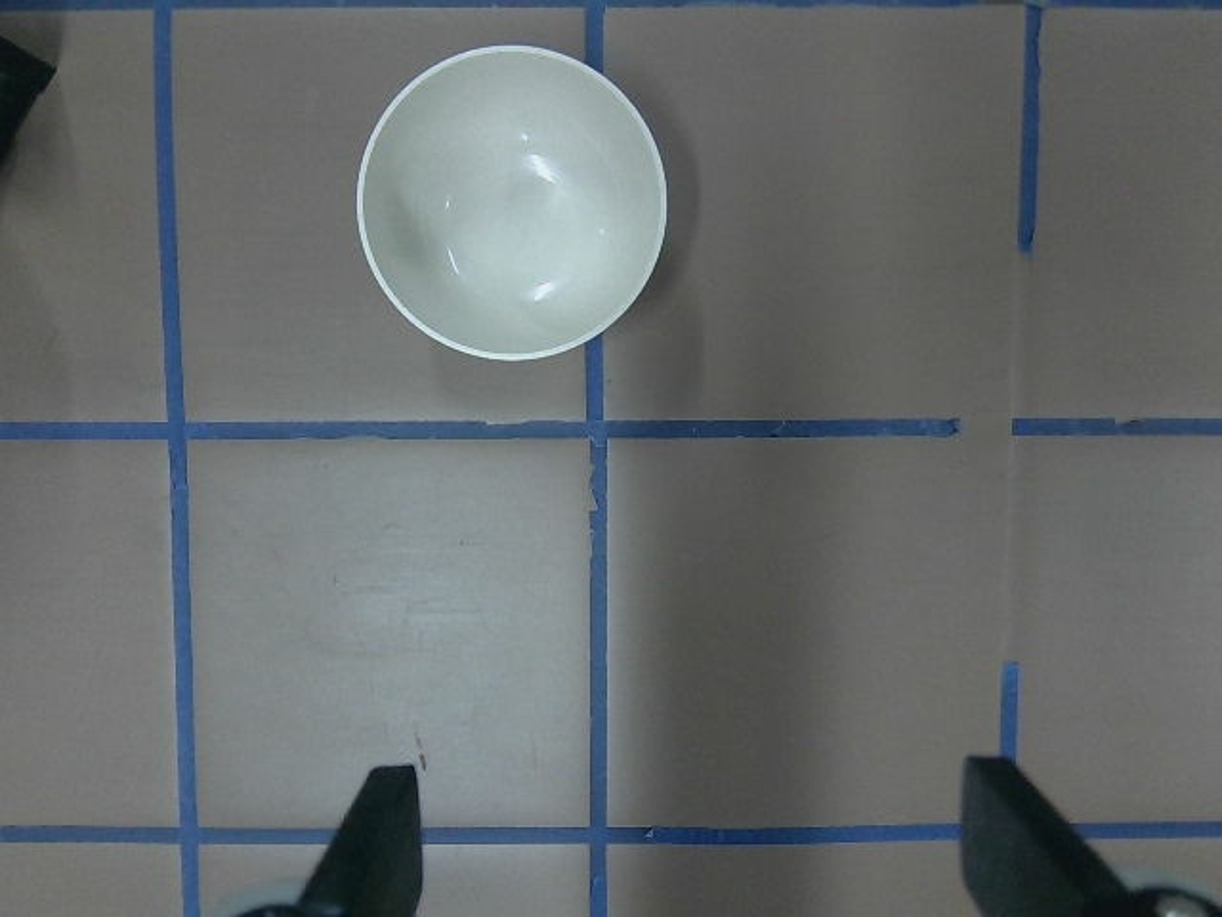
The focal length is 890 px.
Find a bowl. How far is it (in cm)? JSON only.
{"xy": [510, 186], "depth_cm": 49.6}
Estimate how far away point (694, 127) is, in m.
0.497
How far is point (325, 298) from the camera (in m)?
0.502
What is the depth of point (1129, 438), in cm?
50.6
